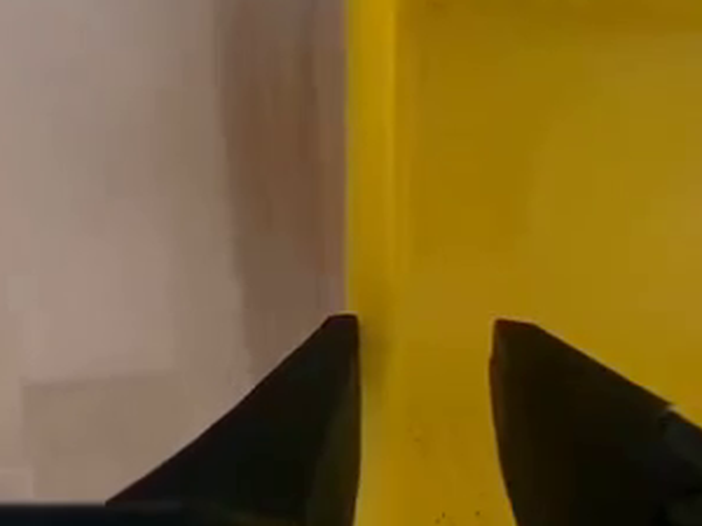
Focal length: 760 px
From the lens, the spot at pixel column 45, row 148 is about twenty-one centimetres away.
Looking through the camera, the spot at pixel column 83, row 43 is about twenty-one centimetres away.
In camera coordinates, the spot at pixel column 54, row 424 has a depth of twenty-three centimetres.
Relative to the camera, the spot at pixel column 661, row 174 sits at a depth of nineteen centimetres.
